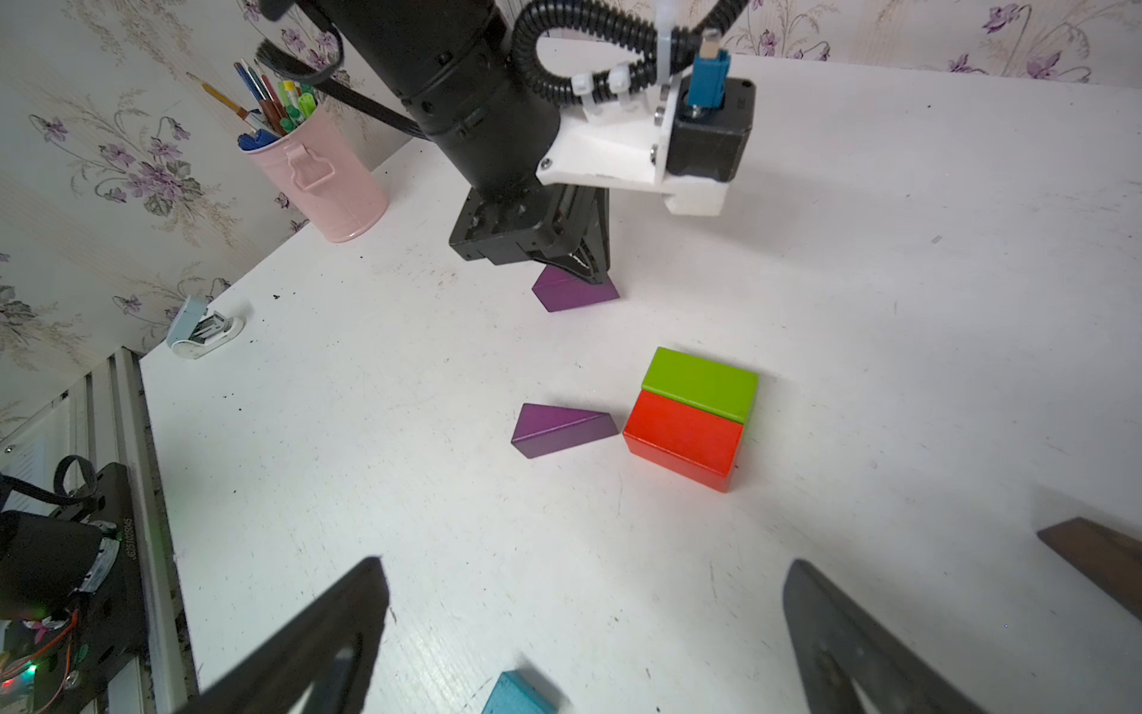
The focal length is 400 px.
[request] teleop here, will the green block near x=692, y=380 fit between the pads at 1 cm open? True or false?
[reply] false
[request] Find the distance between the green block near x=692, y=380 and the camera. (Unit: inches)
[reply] 9 in
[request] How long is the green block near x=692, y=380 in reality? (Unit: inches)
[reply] 2 in
